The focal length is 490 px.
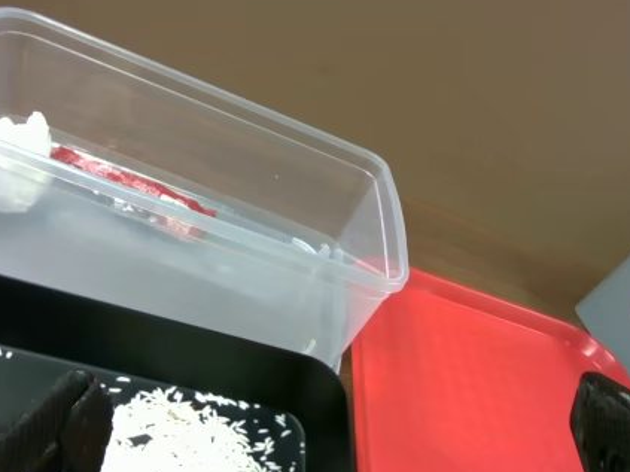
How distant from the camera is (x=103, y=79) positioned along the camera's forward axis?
383 millimetres

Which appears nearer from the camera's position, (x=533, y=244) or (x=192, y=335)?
(x=192, y=335)

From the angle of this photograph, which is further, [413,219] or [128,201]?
[413,219]

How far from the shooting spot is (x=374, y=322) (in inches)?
15.57

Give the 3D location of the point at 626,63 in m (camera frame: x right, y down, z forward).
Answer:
(0.368, -0.204, 0.543)

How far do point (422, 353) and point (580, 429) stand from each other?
0.305 metres

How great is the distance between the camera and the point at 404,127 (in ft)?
1.945

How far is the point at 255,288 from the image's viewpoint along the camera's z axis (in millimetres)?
270

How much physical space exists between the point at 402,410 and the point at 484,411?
0.074 meters

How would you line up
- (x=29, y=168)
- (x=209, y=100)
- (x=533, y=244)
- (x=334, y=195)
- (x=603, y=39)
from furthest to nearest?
(x=533, y=244), (x=603, y=39), (x=334, y=195), (x=209, y=100), (x=29, y=168)

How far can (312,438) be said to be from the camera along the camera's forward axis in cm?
28.0

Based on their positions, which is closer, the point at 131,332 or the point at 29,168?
the point at 29,168

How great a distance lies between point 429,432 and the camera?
1.061 ft

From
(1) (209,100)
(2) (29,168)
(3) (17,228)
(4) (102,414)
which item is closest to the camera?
(4) (102,414)

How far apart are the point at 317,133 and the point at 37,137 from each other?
201 mm

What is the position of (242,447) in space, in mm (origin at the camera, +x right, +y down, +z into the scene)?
(-39, 114, 265)

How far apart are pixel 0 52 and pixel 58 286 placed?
0.655ft

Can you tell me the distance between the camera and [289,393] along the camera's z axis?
290 mm

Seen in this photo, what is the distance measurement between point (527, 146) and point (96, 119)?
0.496 meters

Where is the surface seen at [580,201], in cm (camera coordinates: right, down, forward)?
(36.8, -4.7, 64.7)

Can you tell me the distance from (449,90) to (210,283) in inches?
16.46

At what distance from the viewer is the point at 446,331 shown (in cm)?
42.5

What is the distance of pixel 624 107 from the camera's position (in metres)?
0.572
